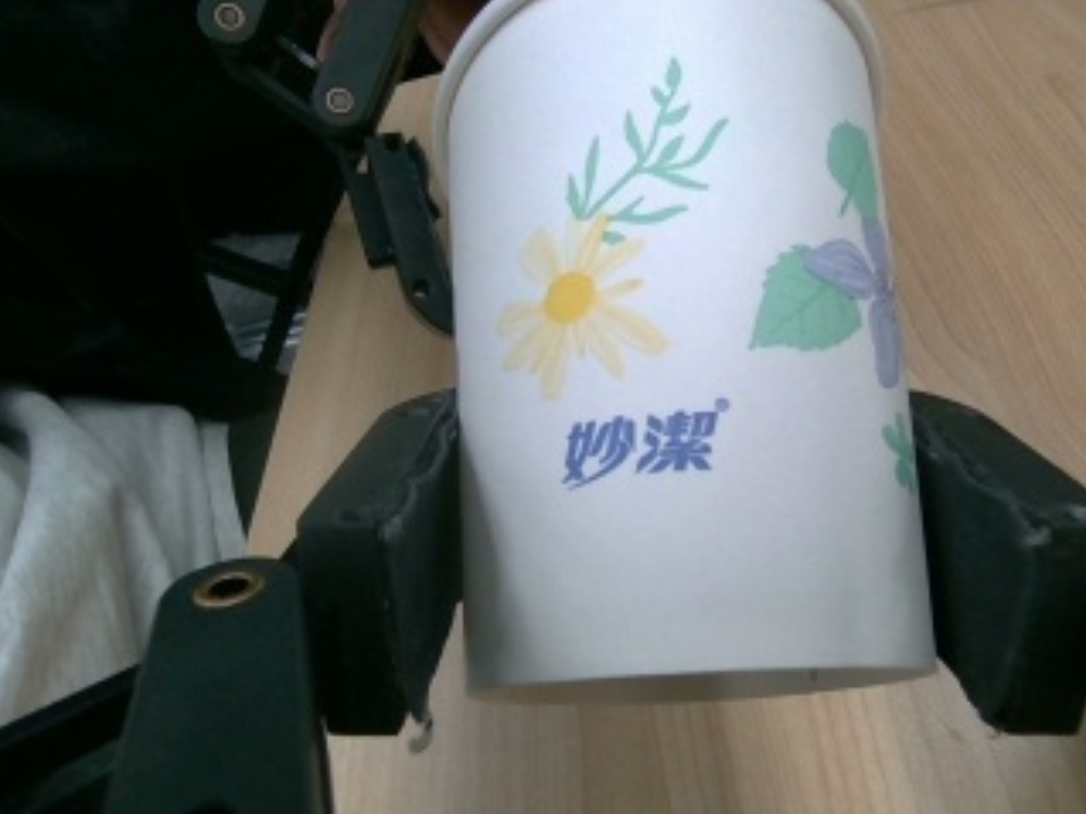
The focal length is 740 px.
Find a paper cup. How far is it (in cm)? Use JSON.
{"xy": [699, 567], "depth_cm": 6.7}
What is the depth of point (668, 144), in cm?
7.4
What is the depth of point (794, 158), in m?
0.076
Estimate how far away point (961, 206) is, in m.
0.288
